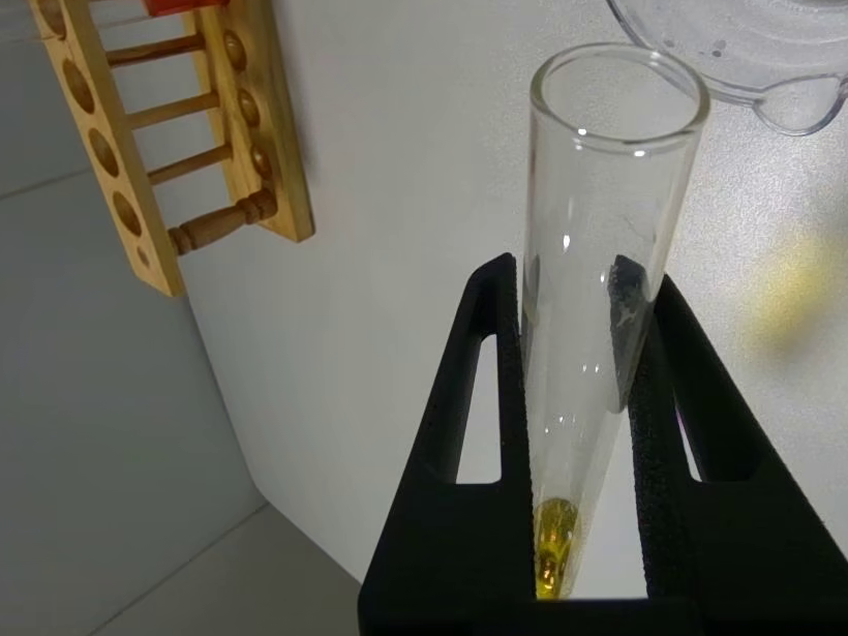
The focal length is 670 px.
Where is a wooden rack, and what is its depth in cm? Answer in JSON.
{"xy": [228, 39], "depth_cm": 32.3}
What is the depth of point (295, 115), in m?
0.337
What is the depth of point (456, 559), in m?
0.073
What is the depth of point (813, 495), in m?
0.235
